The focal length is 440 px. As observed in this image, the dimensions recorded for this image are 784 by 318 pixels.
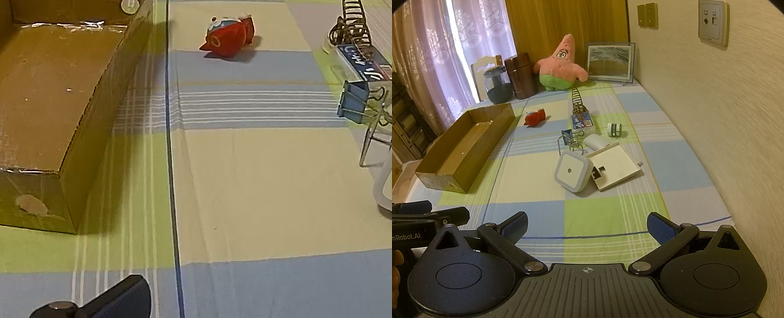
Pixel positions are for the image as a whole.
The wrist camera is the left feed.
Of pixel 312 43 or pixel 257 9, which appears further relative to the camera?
pixel 257 9

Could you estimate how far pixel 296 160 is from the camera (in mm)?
383

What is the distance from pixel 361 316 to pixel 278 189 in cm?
12.6

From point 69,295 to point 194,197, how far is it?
12.6 cm

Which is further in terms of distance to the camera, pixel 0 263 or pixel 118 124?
pixel 118 124

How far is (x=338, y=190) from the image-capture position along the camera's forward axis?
355 mm

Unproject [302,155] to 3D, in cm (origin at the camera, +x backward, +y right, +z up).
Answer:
(-38.8, 9.4, 0.3)

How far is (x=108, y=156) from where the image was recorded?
393 mm

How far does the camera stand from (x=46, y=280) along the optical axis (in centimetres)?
30.1

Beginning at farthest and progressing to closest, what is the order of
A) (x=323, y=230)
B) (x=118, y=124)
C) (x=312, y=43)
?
(x=312, y=43)
(x=118, y=124)
(x=323, y=230)

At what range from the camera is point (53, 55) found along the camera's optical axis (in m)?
0.515

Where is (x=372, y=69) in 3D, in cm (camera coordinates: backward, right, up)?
(-43.6, 18.3, 9.6)

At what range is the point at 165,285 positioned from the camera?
29.8 centimetres

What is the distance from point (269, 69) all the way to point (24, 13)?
349 mm

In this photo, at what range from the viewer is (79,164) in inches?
13.08

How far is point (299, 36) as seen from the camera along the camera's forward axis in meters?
0.546

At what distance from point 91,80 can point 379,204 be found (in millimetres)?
320
